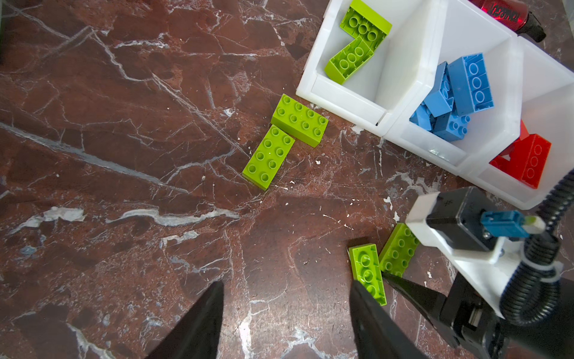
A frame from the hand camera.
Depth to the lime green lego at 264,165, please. Maybe 22.1 cm.
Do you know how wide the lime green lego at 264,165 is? Looks like 3.1 cm.
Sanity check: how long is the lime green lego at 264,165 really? Roughly 6.5 cm.
